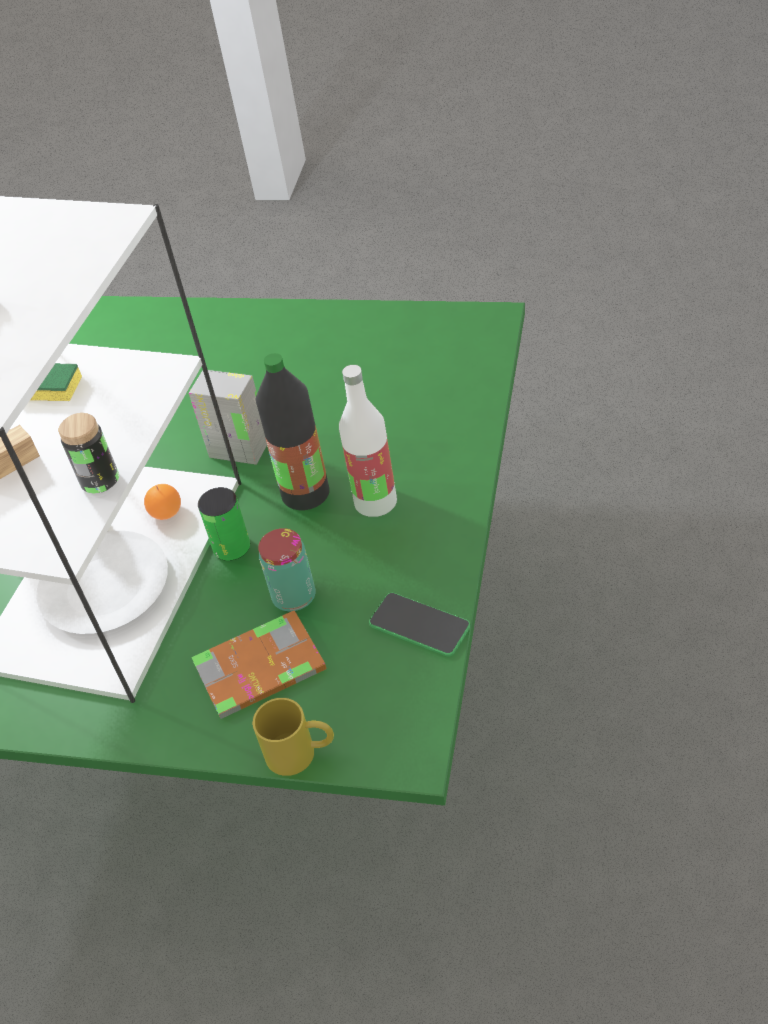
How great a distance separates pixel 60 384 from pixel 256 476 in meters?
0.42

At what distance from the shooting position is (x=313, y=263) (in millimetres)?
3756

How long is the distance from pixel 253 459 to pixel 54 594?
0.43 metres

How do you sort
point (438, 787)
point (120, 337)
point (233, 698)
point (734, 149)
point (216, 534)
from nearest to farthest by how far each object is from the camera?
point (438, 787)
point (233, 698)
point (216, 534)
point (120, 337)
point (734, 149)

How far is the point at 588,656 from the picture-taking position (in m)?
2.62

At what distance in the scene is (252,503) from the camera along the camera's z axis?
2.13m

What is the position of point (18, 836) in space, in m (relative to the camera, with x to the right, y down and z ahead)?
(-0.764, 0.679, 2.484)

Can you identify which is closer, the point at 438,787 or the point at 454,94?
the point at 438,787

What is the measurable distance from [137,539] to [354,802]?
0.76 meters

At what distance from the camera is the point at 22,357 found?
153.1 centimetres

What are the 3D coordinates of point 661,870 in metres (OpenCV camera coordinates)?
(0.530, 0.684, 2.267)

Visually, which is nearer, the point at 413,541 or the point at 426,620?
the point at 426,620

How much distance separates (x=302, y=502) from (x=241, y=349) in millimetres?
492

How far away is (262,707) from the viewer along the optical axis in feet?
5.64

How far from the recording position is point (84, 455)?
5.563 ft

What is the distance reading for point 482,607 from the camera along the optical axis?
274.7 cm

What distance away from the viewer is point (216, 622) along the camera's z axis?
1.96 metres
